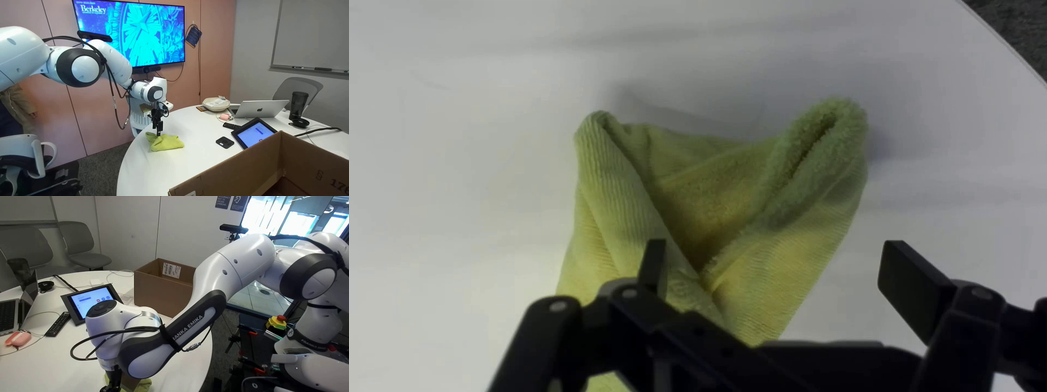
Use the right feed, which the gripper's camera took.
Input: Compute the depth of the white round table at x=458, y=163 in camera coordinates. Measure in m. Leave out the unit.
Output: 0.225
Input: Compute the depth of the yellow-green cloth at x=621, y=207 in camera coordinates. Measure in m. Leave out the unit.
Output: 0.176
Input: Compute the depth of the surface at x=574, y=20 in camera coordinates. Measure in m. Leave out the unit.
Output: 0.209
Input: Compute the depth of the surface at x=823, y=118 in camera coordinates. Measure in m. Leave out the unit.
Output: 0.182
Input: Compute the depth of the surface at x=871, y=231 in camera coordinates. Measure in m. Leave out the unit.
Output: 0.233
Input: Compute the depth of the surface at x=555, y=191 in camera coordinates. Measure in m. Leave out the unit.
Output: 0.228
